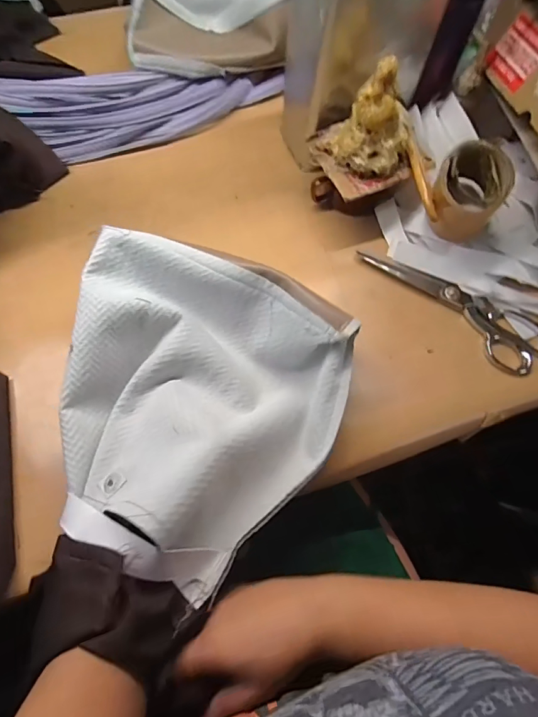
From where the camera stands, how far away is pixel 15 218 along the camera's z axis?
52.2cm

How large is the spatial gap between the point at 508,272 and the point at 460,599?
386mm

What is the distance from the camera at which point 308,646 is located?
0.267m

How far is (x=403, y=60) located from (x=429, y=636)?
59.0cm

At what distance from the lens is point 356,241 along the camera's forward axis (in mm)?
527

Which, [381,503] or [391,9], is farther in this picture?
[381,503]

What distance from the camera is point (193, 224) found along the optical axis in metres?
0.541

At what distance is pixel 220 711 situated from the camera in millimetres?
263

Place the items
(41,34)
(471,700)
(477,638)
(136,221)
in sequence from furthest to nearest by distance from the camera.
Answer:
(41,34) > (136,221) > (477,638) > (471,700)

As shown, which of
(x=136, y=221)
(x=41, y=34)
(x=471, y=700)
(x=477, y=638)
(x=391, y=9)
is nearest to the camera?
(x=471, y=700)

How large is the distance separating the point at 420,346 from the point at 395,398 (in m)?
0.067

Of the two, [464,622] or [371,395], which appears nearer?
[464,622]

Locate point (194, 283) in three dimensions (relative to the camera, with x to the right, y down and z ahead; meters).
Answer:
(-0.075, -0.075, 0.397)

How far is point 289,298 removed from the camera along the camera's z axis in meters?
0.389

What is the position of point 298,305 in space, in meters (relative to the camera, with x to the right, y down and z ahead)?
(0.028, -0.050, 0.383)

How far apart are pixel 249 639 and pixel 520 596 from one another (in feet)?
0.619

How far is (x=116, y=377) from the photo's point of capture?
37.6 centimetres

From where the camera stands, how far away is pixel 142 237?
38.9cm

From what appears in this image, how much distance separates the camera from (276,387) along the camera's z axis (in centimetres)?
41.0

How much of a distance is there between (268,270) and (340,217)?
0.662 ft

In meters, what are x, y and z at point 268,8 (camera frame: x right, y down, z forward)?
(-0.002, -0.504, 0.584)

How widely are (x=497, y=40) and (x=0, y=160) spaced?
0.615 metres

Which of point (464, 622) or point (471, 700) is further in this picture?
point (464, 622)
